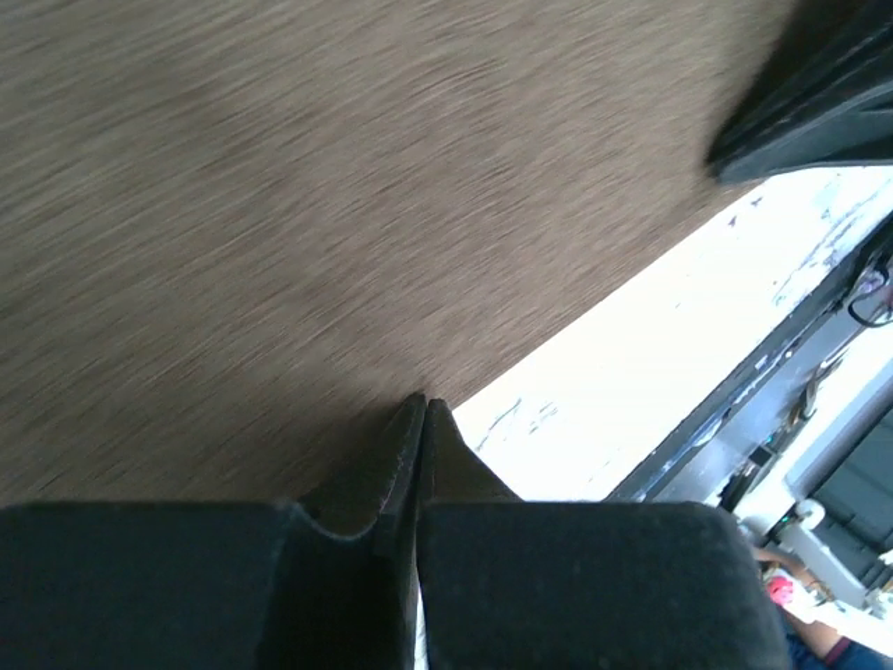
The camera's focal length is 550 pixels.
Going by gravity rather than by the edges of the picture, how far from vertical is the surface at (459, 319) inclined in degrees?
89
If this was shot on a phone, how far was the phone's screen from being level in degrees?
56
